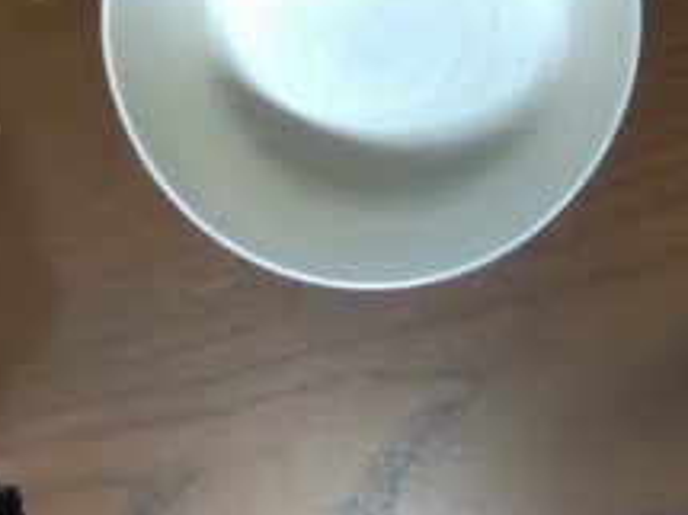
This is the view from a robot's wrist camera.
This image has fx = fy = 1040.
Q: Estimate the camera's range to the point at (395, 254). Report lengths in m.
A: Approximately 0.249 m.
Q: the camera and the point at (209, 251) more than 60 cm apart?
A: no
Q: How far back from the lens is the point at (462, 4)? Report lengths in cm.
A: Looks like 26.6 cm.
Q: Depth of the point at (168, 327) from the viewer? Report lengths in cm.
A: The point at (168, 327) sits about 29.6 cm away.
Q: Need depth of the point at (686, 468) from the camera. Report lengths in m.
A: The camera is 0.283 m from the point at (686, 468).
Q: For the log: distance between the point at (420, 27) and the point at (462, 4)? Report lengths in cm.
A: Estimated: 1.2 cm.
